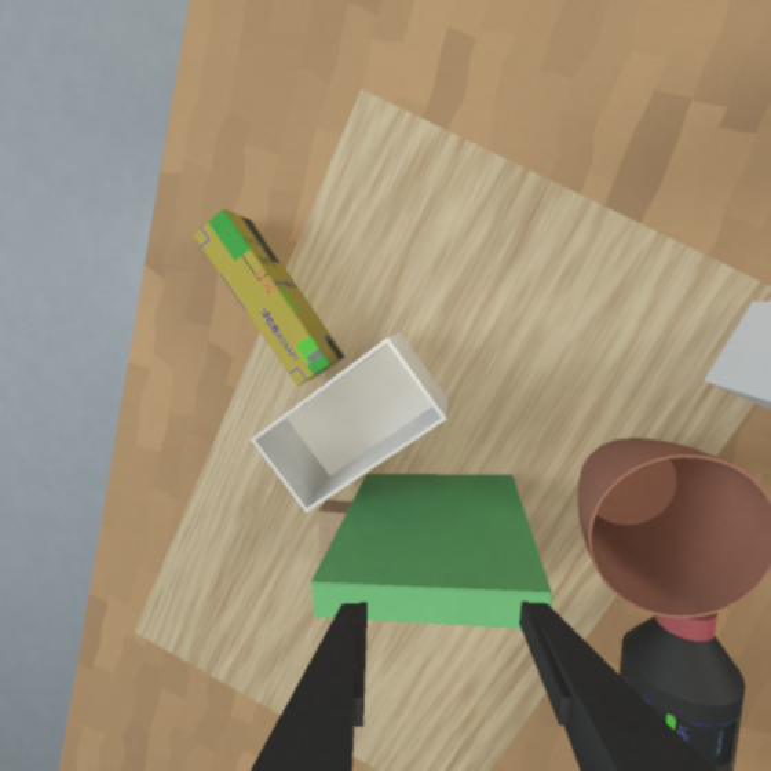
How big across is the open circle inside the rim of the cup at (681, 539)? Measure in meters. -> 0.082 metres
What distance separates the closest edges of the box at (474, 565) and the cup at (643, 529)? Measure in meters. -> 0.028 metres
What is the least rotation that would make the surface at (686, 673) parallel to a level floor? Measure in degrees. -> 40 degrees
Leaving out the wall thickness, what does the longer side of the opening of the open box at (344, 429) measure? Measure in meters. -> 0.097 metres
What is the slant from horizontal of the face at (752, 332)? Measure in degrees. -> 90 degrees
